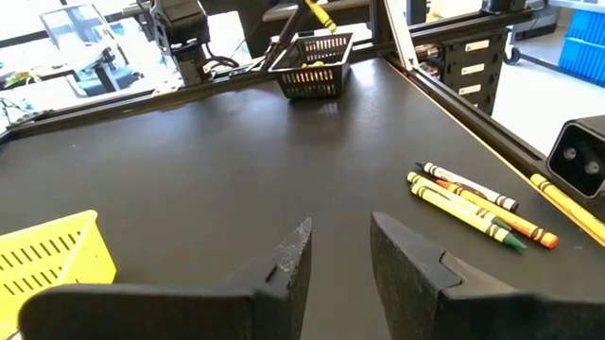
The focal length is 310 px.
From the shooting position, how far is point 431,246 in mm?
76

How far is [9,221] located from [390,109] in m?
0.476

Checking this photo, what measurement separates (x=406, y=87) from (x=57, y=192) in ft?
1.604

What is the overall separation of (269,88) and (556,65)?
2458mm

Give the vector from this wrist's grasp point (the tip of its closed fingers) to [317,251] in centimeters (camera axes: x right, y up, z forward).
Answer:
(-0.1, -4.2, 12.6)

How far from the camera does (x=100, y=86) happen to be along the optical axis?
2.434 meters

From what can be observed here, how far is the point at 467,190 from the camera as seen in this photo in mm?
243

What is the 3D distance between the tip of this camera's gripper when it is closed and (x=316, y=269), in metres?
0.123

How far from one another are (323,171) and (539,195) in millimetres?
184

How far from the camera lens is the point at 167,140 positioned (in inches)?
17.47

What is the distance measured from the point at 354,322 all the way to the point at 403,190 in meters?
0.129

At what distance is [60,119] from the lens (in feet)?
1.878

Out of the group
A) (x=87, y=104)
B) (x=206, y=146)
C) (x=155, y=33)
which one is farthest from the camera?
(x=87, y=104)

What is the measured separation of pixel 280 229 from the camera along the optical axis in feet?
0.863

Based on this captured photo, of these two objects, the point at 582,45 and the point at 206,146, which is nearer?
the point at 206,146

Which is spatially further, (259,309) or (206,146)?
(206,146)

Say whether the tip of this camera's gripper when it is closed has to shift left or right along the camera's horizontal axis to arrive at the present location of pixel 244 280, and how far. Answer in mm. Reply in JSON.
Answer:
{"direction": "left", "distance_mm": 22}

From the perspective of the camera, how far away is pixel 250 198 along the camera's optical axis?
11.95 inches

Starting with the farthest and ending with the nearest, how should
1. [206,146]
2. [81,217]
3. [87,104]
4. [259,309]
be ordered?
[87,104] → [206,146] → [81,217] → [259,309]

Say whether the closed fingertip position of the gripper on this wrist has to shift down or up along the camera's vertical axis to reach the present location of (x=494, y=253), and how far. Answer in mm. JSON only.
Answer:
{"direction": "down", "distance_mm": 35}

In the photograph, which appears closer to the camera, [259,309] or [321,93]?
[259,309]

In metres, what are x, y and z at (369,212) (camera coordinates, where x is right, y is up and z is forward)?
(0.054, -0.034, 0.258)

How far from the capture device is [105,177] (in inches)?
15.47

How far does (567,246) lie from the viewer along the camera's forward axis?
0.199 metres

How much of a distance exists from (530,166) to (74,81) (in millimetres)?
3151

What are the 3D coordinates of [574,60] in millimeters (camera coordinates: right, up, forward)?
(1760, 734, 1983)

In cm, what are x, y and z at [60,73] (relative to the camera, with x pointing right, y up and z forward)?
(-124.8, 50.8, 153.9)
